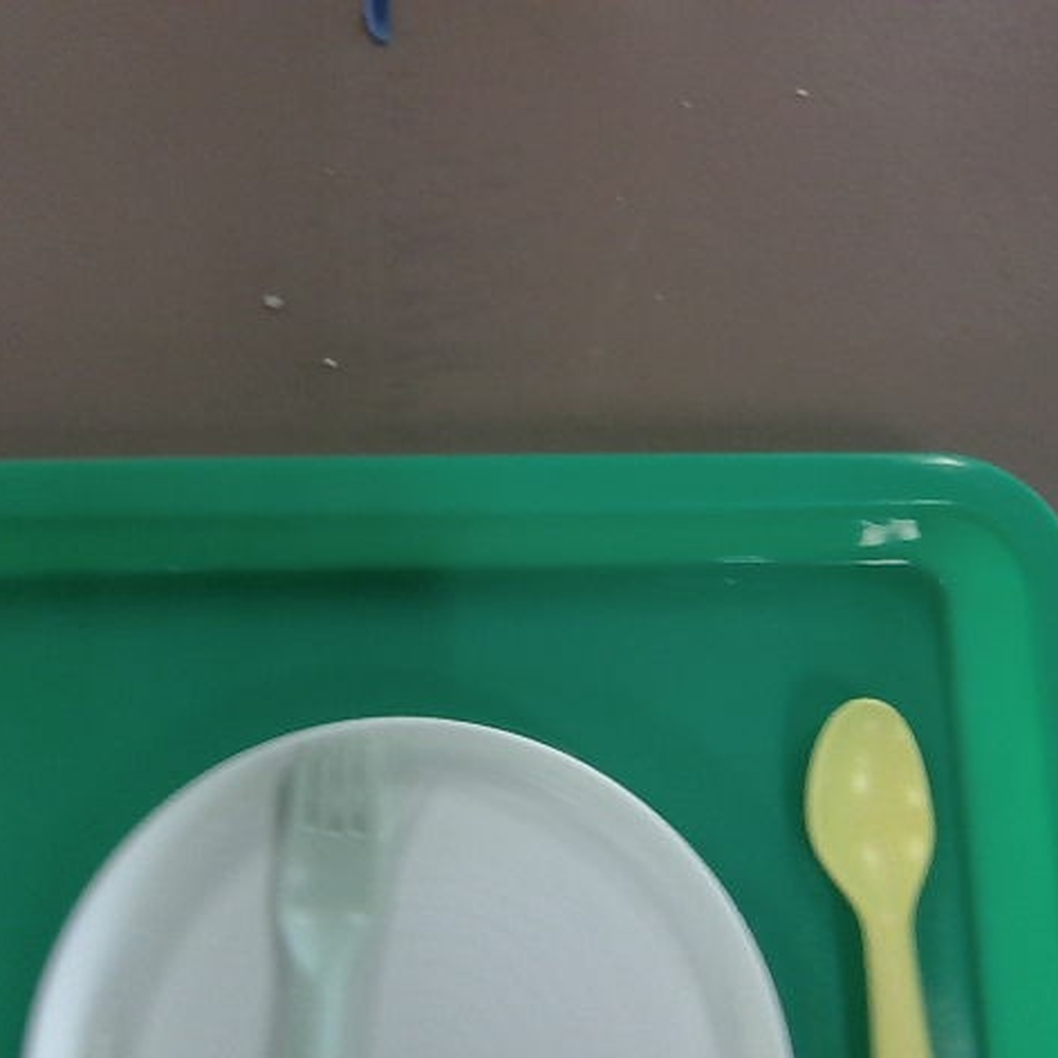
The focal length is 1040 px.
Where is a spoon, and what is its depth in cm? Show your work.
Pixel: (868, 796)
Edge pixels: (869, 700), (869, 1009)
Apparent size = 1009 - 700 = 309 px
Physical size ~ 8.2 cm
Depth = focal length * physical size / apparent size = 1040 * 8.2 / 309 = 27.6 cm
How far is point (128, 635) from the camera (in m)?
0.282
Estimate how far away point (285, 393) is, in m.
0.303
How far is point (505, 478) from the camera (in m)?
0.262
